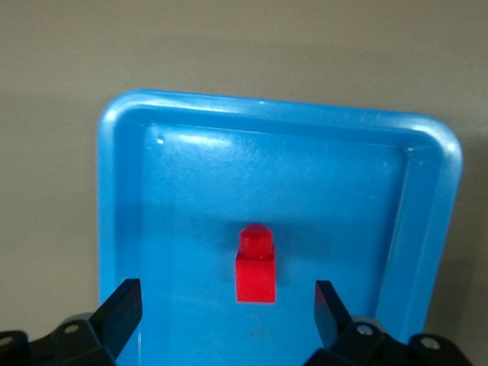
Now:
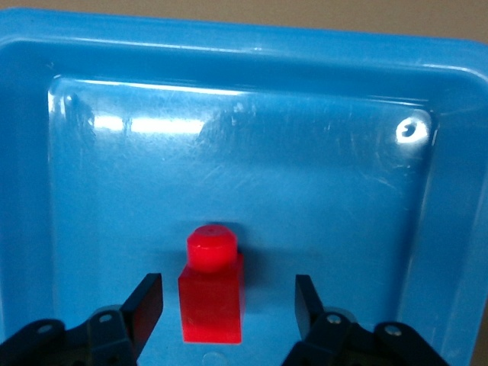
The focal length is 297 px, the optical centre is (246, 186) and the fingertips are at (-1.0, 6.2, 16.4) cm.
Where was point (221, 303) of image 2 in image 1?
[262, 278]
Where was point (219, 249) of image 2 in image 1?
[261, 242]
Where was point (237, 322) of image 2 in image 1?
[273, 289]
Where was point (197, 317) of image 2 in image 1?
[246, 285]
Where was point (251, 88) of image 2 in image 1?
[282, 135]
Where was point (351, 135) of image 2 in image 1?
[350, 165]
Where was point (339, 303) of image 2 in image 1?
[340, 281]
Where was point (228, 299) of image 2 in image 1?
[266, 275]
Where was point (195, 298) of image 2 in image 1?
[245, 273]
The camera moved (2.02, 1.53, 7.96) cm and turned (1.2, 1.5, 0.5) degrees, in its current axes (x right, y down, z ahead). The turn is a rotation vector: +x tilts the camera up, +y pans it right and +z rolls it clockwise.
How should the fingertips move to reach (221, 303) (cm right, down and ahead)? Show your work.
Same point in image 1: (262, 278)
Lens distortion: small
Without the rotation = (262, 278) rotated by (-1.2, -1.5, -0.5) degrees = (255, 285)
Disparity in x = 255 - 221 = 34 px
Pixels from centre = 255 - 246 = 9 px
Depth = (focal length * move right - pixels from centre * move ahead) / disparity = (297 * 2.02 - 9 * 7.96) / 34 = (599.94 - 71.64) / 34 = 528.3 / 34 = 15.5 cm
Right of the camera = (x - centre x) * depth / focal length = (221 - 246) * 15.5 / 297 = -1.3 cm
Down from the camera = (y - centre y) * depth / focal length = (303 - 186) * 15.5 / 297 = 6.1 cm
Offset = (right, down, depth) - fingertips = (-1.3, 6.1, 15.5) - (-1.0, 6.2, 16.4) = (-0.3, -0.1, -0.9) cm
Between the fingers? yes
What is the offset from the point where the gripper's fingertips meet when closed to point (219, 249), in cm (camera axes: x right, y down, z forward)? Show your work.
Same point in image 1: (261, 242)
Lens distortion: small
Without the rotation = (261, 242) rotated by (-1.2, -1.5, -0.5) degrees = (254, 248)
Disparity in x = 254 - 219 = 35 px
Pixels from centre = 254 - 246 = 8 px
Depth = (focal length * move right - pixels from centre * move ahead) / disparity = (297 * 2.02 - 8 * 7.96) / 35 = (599.94 - 63.68) / 35 = 536.26 / 35 = 15.3 cm
Right of the camera = (x - centre x) * depth / focal length = (219 - 246) * 15.3 / 297 = -1.4 cm
Down from the camera = (y - centre y) * depth / focal length = (249 - 186) * 15.3 / 297 = 3.2 cm
Offset = (right, down, depth) - fingertips = (-1.4, 3.2, 15.3) - (-1.0, 6.2, 16.4) = (-0.4, -3.0, -1.1) cm
Between the fingers? no
